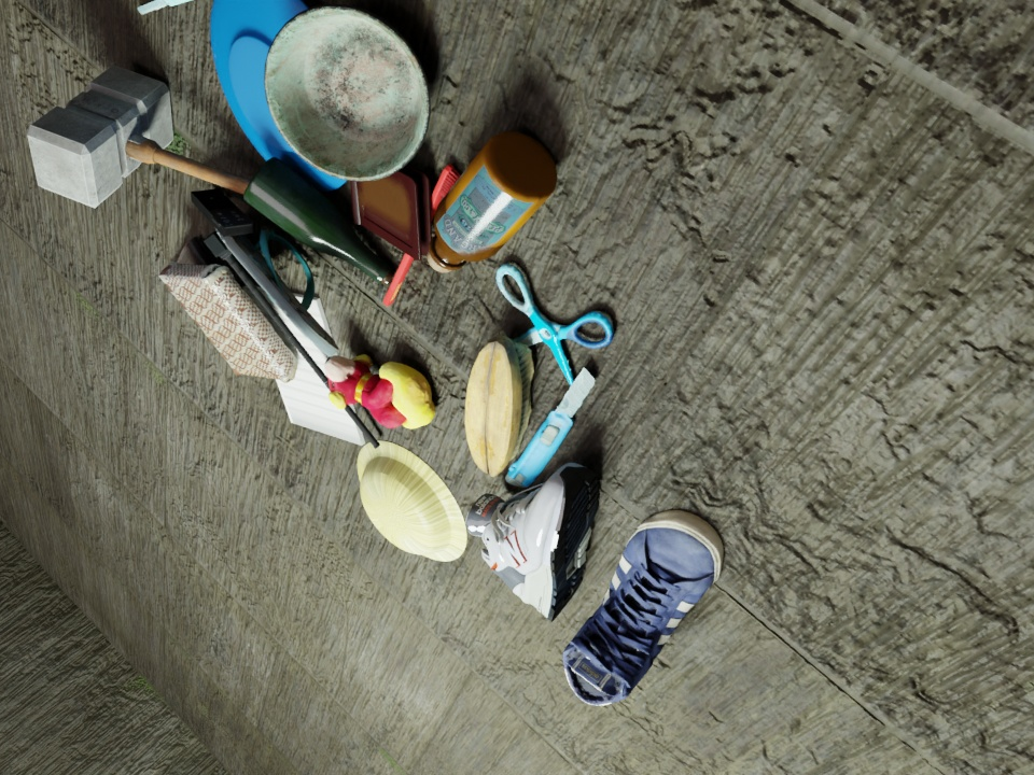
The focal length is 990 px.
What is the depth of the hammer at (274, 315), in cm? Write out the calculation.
Edge pixels: (210, 234), (379, 445)
True span across the view ~ 32.6 cm
Span in the image = sqrt((379 - 210)**2 + (445 - 234)**2) = 270 px
Depth = focal length * true span / span in the image = 990 * 32.6 / 270 = 119.5 cm
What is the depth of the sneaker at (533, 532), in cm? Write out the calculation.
Edge pixels: (553, 472), (552, 620)
True span across the view ~ 15.5 cm
Span in the image = sqrt((553 - 552)**2 + (620 - 472)**2) = 148 px
Depth = focal length * true span / span in the image = 990 * 15.5 / 148 = 103.7 cm
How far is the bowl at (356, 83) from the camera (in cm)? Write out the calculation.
Edge pixels: (346, 7), (346, 180)
True span across the view ~ 15.4 cm
Span in the image = 180 - 7 = 173 px
Depth = focal length * true span / span in the image = 990 * 15.4 / 173 = 88.1 cm
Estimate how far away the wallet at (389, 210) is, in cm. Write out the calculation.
Edge pixels: (417, 171), (417, 260)
True span across the view ~ 8.6 cm
Span in the image = 260 - 171 = 89 px
Depth = focal length * true span / span in the image = 990 * 8.6 / 89 = 95.7 cm
